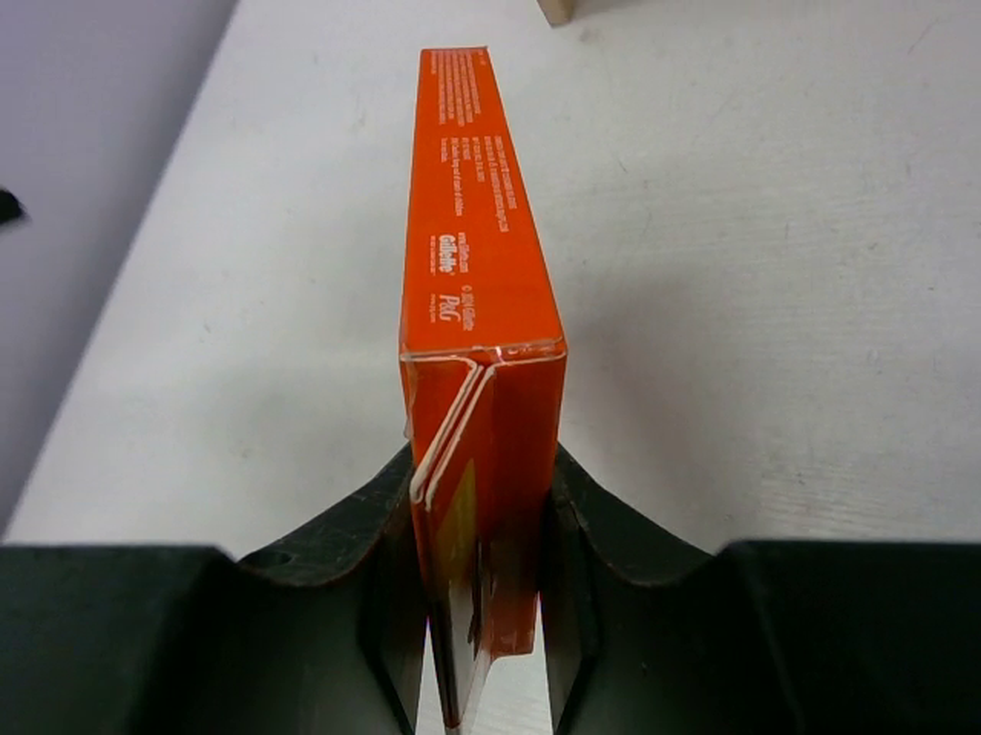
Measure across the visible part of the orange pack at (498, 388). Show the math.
Real size ≈ 2.3 cm
Endpoints: (403, 388), (561, 388)
Size in the image = 561 - 403 = 158 px
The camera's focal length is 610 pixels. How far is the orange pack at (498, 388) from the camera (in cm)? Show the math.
Distance from the camera = focal length · real size / size in the image = 610 · 2.3 / 158 = 8.9 cm
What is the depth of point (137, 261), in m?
0.600
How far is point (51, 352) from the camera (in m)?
0.594
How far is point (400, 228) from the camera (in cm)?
41.2
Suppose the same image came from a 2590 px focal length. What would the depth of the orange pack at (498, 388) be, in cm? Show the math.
Distance from the camera = focal length · real size / size in the image = 2590 · 2.3 / 158 = 37.7 cm
